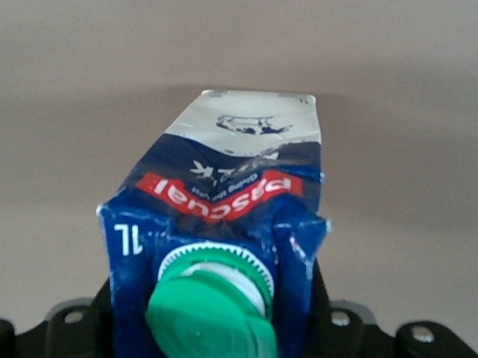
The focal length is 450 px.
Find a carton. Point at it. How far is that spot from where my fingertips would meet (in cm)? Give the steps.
Where the fingertips would meet: pixel (223, 279), depth ≈ 16.4 cm
Carton: pixel (226, 182), depth ≈ 13.7 cm
Forward = object depth - fingertip depth = 13.7 - 16.4 = -2.7 cm
Right of the fingertips ≈ 0.3 cm
Down from the fingertips ≈ -3.9 cm
Total distance = √(forward² + right² + down²) = √((-2.7)² + 0.3² + (-3.9)²) = 4.8 cm
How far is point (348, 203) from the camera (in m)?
0.38
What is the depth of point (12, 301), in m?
0.40
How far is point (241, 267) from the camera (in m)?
0.10
